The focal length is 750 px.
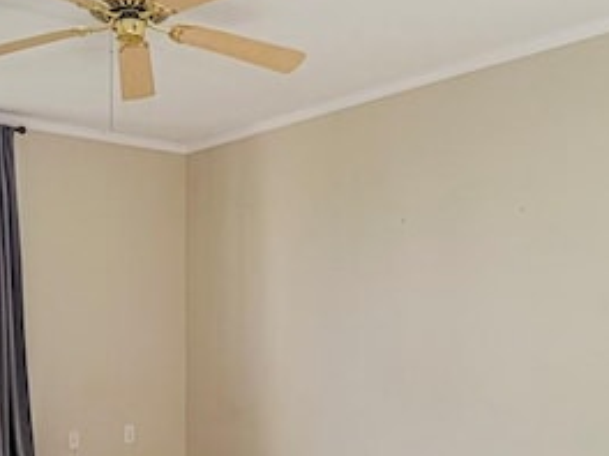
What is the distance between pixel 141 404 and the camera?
529 cm

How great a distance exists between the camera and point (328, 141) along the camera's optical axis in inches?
189

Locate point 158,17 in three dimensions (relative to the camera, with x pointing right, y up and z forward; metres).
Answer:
(-0.52, 0.73, 2.69)

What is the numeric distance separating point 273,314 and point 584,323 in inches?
79.8

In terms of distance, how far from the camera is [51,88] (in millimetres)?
4190

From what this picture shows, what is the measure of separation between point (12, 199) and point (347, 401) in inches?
94.9

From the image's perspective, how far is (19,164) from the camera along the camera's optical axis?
477cm

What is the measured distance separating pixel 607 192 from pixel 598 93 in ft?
1.45

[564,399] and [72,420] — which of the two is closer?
[564,399]

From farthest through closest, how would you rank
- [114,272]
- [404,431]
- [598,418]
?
1. [114,272]
2. [404,431]
3. [598,418]

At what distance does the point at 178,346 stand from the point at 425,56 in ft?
9.17

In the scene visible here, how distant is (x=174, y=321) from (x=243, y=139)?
4.71 ft

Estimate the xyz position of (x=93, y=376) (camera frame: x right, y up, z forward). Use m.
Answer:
(-1.47, -1.04, 5.03)

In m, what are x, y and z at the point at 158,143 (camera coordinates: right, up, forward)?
(-1.09, 0.61, 5.54)

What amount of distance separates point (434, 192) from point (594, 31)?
3.39 feet

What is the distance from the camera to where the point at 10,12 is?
3.10m

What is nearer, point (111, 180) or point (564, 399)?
point (564, 399)

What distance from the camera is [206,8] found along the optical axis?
3.21m

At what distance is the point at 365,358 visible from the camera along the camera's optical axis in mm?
4448

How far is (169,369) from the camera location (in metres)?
5.49

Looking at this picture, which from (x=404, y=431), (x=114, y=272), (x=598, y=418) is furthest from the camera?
(x=114, y=272)

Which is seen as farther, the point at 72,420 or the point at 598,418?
the point at 72,420

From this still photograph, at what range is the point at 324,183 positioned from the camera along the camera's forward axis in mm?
4794
